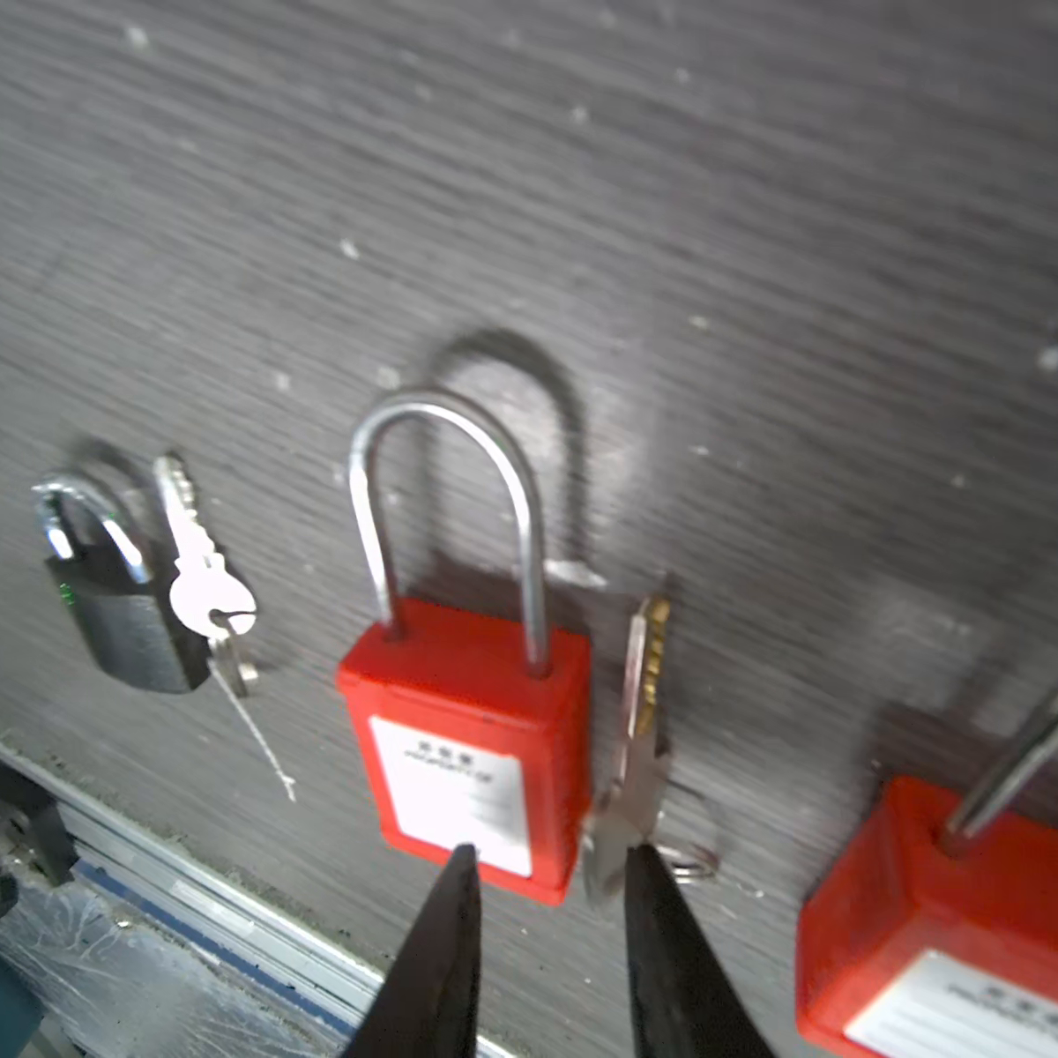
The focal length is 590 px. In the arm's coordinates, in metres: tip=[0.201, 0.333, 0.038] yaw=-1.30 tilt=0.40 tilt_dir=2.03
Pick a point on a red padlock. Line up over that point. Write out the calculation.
Red padlock: pixel (465, 734)
Where the gripper would land: (568, 831)
Offset right in the image ≈ -0.015 m
Offset up in the image ≈ 0.020 m
Image right, in the arm's axes = (cos(yaw), sin(yaw)) = (cos(-1.30), sin(-1.30)) = (0.267, -0.964)
Image up, in the arm's axes = (-sin(yaw), cos(yaw)) = (0.964, 0.267)
Move = offset right · image right + offset up · image up = -0.015 · (0.267, -0.964) + 0.020 · (0.964, 0.267) = (0.015, 0.020) m
Target = tip + move = (0.201, 0.333) + (0.015, 0.020) = (0.216, 0.353) m
Distance to move = √(0.015² + 0.020²) = 0.025 m
Already lined up (within 0.02 m)? 0.025 ≥ 0.02, so no
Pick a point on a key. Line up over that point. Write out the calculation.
Key: pixel (636, 734)
Where the gripper would land: (568, 831)
Offset right in the image ≈ 0.008 m
Offset up in the image ≈ 0.015 m
Image right, in the arm's axes = (cos(yaw), sin(yaw)) = (cos(-1.30), sin(-1.30)) = (0.267, -0.964)
Image up, in the arm's axes = (-sin(yaw), cos(yaw)) = (0.964, 0.267)
Move = offset right · image right + offset up · image up = 0.008 · (0.267, -0.964) + 0.015 · (0.964, 0.267) = (0.017, -0.004) m
Target = tip + move = (0.201, 0.333) + (0.017, -0.004) = (0.218, 0.329) m
Distance to move = √(0.017² + (-0.004)²) = 0.017 m
Already lined up (within 0.02 m)? 0.017 < 0.02, so yes
